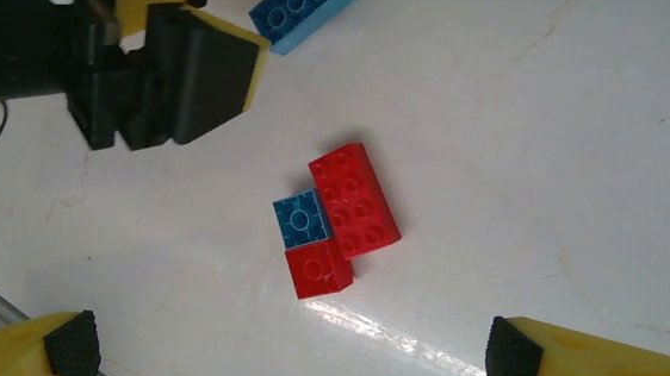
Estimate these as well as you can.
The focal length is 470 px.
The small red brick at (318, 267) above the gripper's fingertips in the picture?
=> Yes.
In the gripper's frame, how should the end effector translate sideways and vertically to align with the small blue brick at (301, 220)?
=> Right by 0.6 cm / down by 9.0 cm.
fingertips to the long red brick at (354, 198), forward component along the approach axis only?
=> 17.1 cm.
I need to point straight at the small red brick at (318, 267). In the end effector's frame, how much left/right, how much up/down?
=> Right by 1.7 cm / down by 11.1 cm.
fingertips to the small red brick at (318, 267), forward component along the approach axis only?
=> 16.2 cm.
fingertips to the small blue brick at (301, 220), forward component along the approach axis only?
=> 18.1 cm.
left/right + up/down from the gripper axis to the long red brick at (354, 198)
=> Right by 3.7 cm / down by 6.7 cm.
